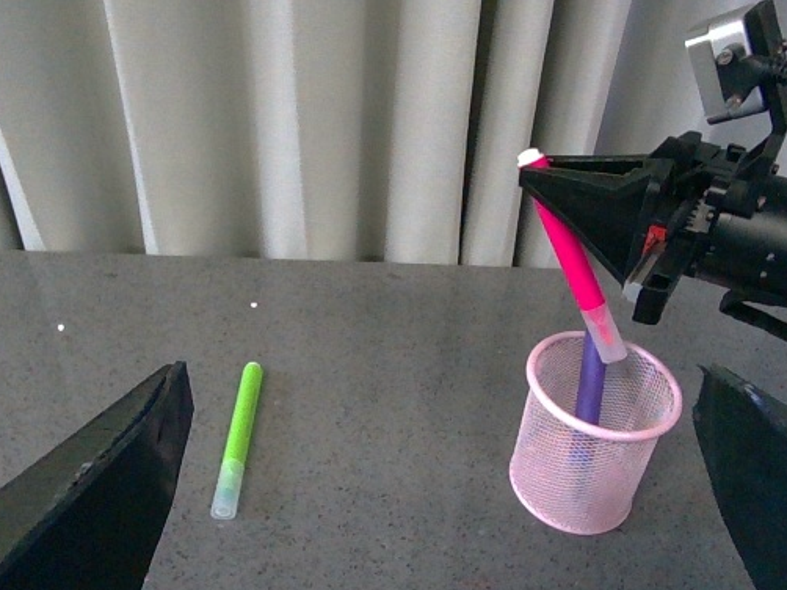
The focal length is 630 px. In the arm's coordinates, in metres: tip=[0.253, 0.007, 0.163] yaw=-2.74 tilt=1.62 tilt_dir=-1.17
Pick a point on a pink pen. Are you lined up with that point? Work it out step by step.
Pink pen: pixel (568, 242)
Where the gripper would land if it went straight down: below the image
Gap right in the image ≈ 0.088 m
Gap up in the image ≈ 0.202 m
Image right, in the arm's axes = (cos(yaw), sin(yaw)) = (cos(-2.74), sin(-2.74)) = (-0.920, -0.391)
Image up, in the arm's axes = (-sin(yaw), cos(yaw)) = (0.391, -0.920)
Move = gap right × image right + gap up × image up = 0.088 × (-0.920, -0.391) + 0.202 × (0.391, -0.920) = (-0.002, -0.220) m
New position = tip + move = (0.253, 0.007) + (-0.002, -0.220) = (0.251, -0.213) m
Distance to move = √((-0.002)² + (-0.220)²) = 0.220 m
Lined up (within 0.02 m)? 0.220 ≥ 0.02, so no
